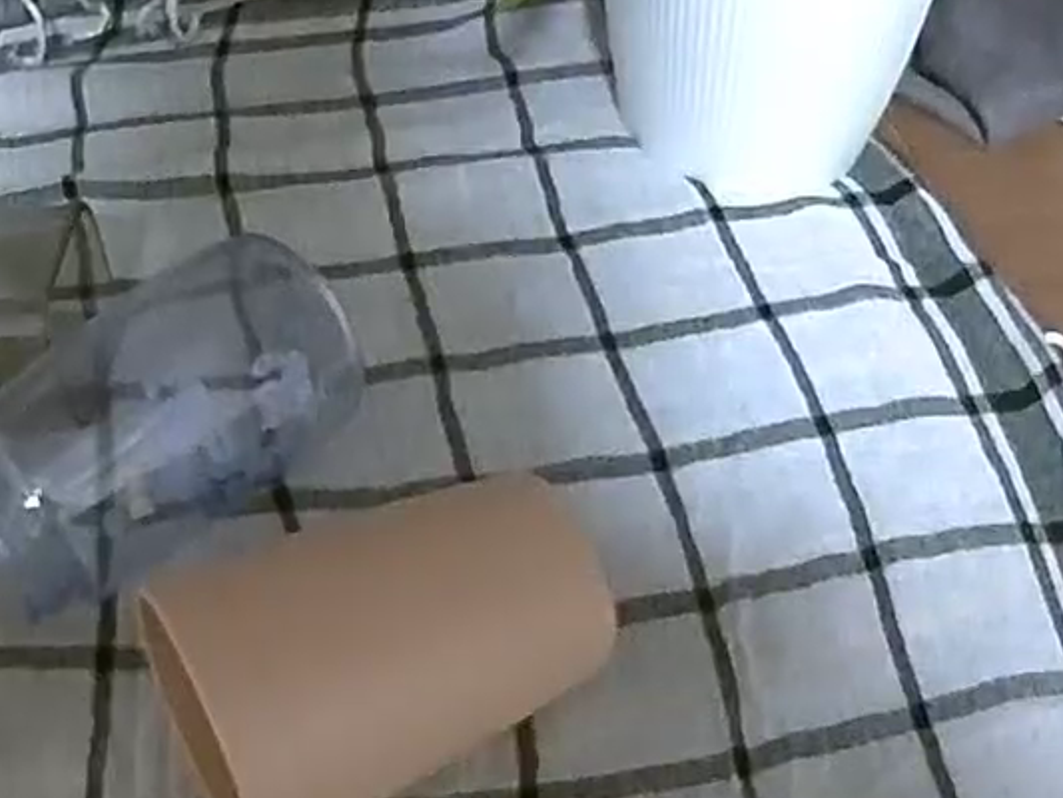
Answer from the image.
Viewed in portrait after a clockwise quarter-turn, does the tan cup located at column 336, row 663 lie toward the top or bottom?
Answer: top
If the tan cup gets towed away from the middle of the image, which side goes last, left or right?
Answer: right
